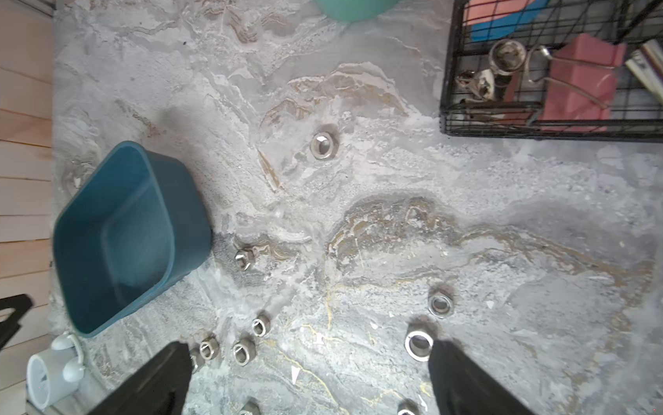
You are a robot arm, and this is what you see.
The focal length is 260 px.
What distance is the spot at column 165, row 372 from the camera at? No need to be exact. -> 3 inches
Depth of the spot at column 306, row 341 from the viewer? No need to be exact. -> 11 inches
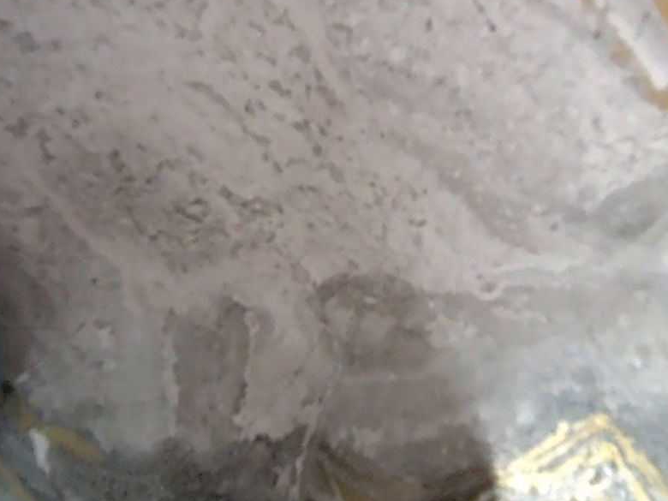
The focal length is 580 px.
What distance is the spot at column 111, row 473 from the camera at? No need to be exact. -> 4 inches
Depth of the spot at column 18, row 261 from the viewer? No need to be exact. -> 3 inches
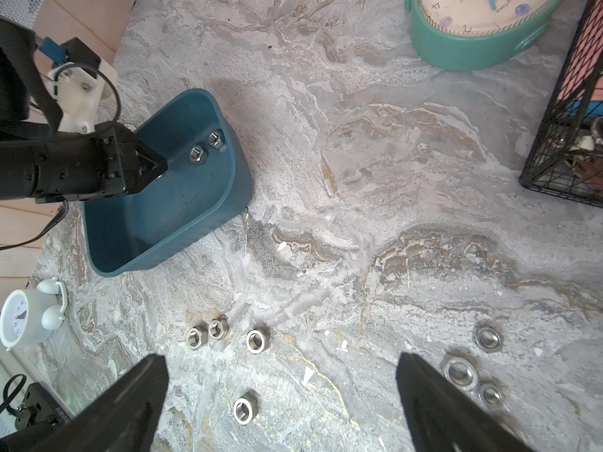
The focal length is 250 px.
What distance is the spot at column 148, row 225 from the camera at? No need to be exact. -> 15 inches
Depth of the spot at column 544, row 79 from the viewer? No need to be exact. -> 10 inches
